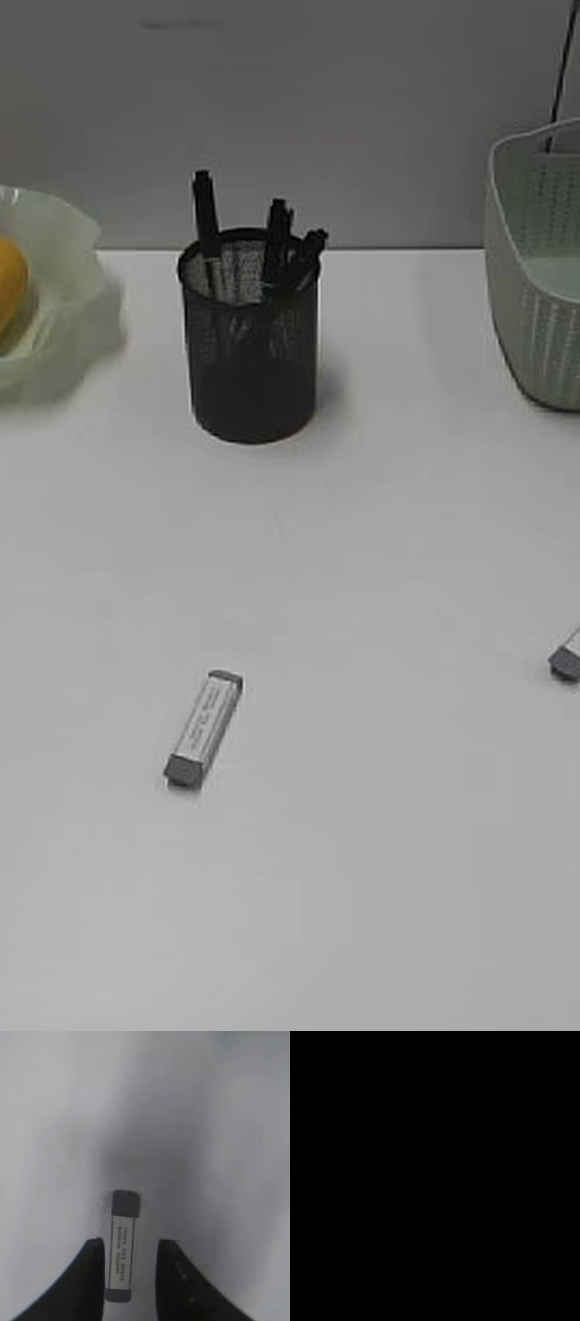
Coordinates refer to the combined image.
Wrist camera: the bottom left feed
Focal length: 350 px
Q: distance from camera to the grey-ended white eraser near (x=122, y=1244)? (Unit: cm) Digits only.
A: 20.5
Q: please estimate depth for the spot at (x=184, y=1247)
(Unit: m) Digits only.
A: 0.208
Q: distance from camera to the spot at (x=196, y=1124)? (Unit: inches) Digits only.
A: 7.5
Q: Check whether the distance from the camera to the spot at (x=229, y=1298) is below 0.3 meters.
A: yes
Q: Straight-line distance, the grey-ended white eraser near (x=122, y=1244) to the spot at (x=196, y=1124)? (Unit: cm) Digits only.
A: 8.1
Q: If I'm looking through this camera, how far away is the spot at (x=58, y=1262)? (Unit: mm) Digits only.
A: 205
